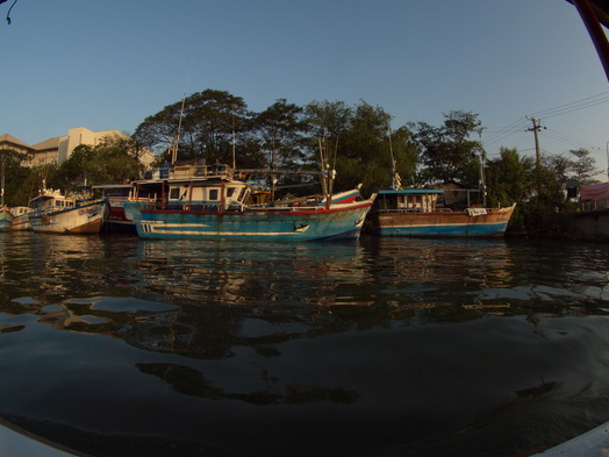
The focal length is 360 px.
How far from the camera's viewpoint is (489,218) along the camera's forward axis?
2092cm

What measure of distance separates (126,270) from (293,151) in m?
26.7

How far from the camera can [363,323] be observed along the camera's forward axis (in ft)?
10.9

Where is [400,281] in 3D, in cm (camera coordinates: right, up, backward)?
(154, -86, -564)

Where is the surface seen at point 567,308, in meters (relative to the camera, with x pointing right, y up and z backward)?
(2.96, -0.90, -3.89)

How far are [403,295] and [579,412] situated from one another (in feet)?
9.14

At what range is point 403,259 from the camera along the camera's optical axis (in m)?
8.98

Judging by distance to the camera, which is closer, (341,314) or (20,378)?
(20,378)

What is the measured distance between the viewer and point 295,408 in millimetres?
1833

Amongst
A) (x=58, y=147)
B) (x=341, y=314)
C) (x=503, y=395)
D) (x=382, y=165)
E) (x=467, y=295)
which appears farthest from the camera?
(x=58, y=147)

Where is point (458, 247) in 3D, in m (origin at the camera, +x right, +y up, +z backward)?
(6.02, -0.74, -13.73)

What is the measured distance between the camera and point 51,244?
13713mm

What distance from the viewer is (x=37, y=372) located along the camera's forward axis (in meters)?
2.29

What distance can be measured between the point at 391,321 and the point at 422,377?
1.19m

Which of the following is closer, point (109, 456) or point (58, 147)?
point (109, 456)

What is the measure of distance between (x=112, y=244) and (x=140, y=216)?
3.59m

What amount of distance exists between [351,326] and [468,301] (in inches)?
71.0

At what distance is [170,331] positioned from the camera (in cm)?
309

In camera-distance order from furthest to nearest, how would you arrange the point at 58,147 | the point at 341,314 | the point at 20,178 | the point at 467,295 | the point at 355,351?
the point at 58,147
the point at 20,178
the point at 467,295
the point at 341,314
the point at 355,351

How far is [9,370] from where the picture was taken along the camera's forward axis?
2340mm

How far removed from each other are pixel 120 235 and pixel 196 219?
7.82 meters

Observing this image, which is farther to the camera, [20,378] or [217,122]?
[217,122]

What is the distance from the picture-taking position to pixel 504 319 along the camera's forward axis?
11.2 feet
